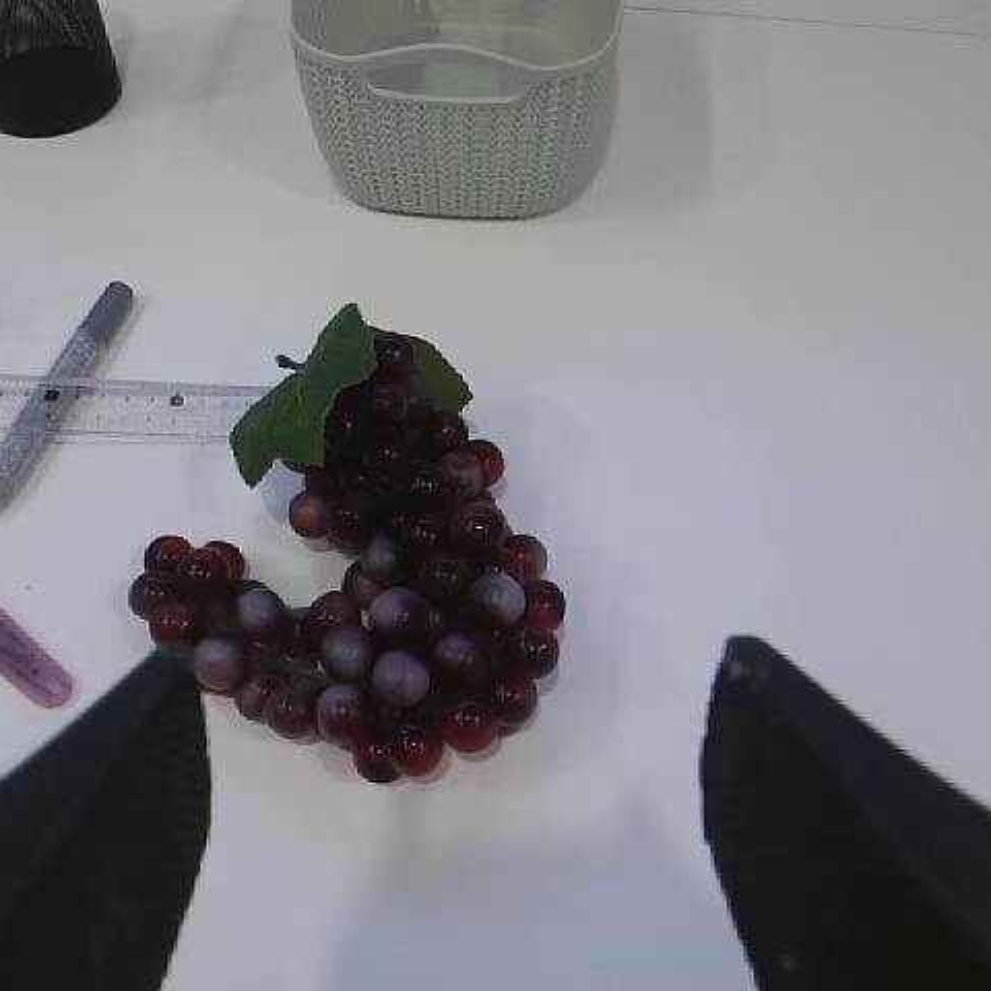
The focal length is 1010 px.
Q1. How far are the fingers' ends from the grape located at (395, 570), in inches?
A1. Roughly 9.0 inches

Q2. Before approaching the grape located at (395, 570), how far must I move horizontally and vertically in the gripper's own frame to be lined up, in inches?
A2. Left: 0.6 inches / down: 4.2 inches

